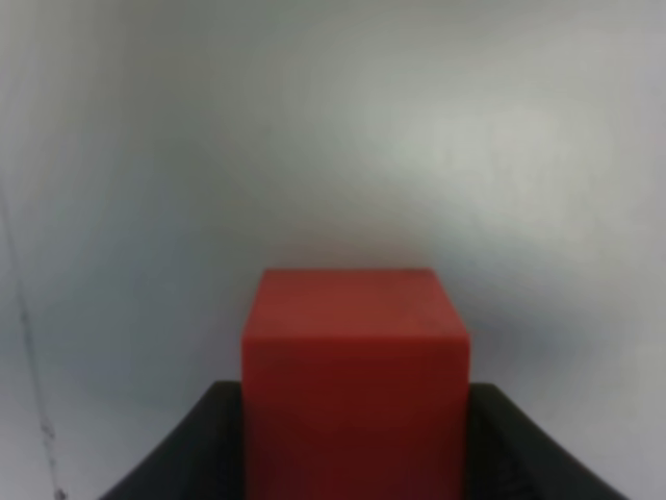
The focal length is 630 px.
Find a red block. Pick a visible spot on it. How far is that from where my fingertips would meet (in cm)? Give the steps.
Where the fingertips would meet: at (355, 407), depth ≈ 12.4 cm
Red block: at (357, 354), depth ≈ 10.6 cm
Ahead = object depth − fingertip depth = 10.6 − 12.4 = -1.8 cm
Right of the fingertips ≈ 0.0 cm
Down from the fingertips ≈ -1.3 cm
Distance = √(ahead² + right² + down²) = √((-1.8)² + 0.0² + (-1.3)²) = 2.2 cm
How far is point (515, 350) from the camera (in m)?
0.15
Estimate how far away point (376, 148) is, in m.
0.14
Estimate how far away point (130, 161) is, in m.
0.14
